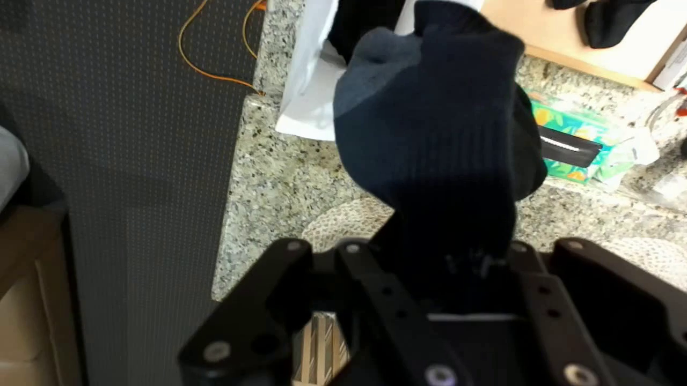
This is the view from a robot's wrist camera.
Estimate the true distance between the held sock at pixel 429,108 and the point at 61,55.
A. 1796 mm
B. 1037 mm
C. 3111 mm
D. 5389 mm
A.
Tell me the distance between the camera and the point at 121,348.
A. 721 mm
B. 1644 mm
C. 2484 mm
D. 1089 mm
C.
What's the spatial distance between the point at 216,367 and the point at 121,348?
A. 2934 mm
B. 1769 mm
A.
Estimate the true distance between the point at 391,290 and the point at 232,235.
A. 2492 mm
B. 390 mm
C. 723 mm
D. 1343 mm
C.
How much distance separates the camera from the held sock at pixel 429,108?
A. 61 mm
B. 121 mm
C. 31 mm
B.
